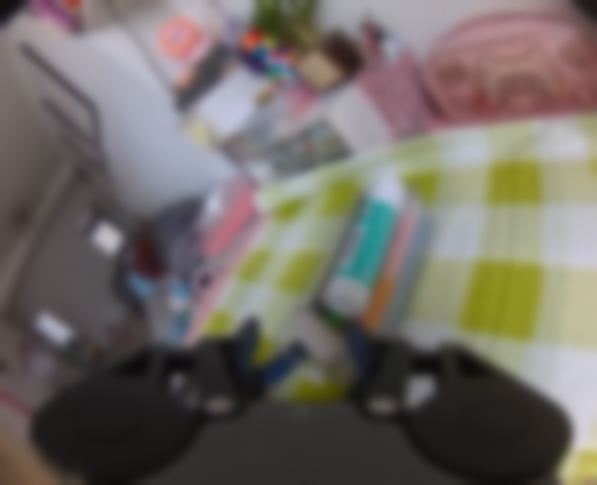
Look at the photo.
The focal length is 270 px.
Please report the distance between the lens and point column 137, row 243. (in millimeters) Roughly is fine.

2804 millimetres

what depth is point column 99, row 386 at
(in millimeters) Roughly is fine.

52 millimetres

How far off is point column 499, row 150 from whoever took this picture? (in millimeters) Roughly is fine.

207 millimetres

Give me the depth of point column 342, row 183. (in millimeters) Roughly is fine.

371 millimetres

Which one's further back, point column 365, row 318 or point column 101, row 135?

point column 101, row 135

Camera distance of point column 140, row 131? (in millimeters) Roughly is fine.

860 millimetres

